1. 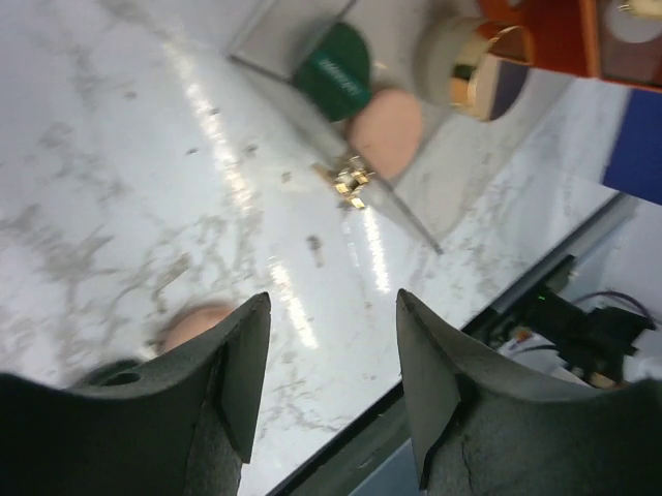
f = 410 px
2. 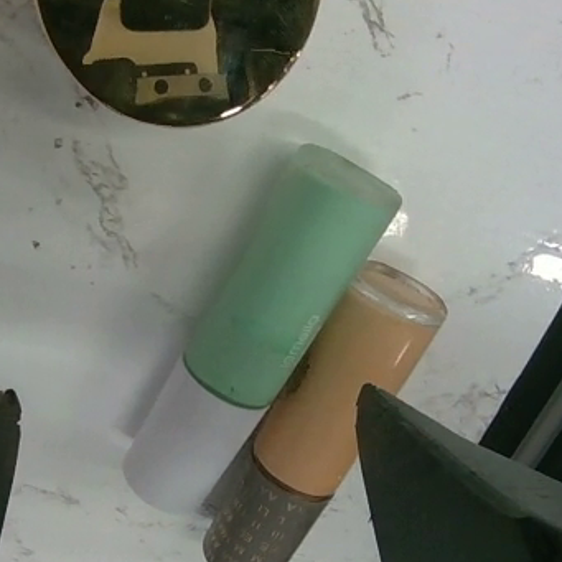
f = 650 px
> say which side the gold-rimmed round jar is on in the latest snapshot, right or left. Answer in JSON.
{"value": "left"}
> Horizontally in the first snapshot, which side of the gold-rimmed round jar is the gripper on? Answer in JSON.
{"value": "left"}
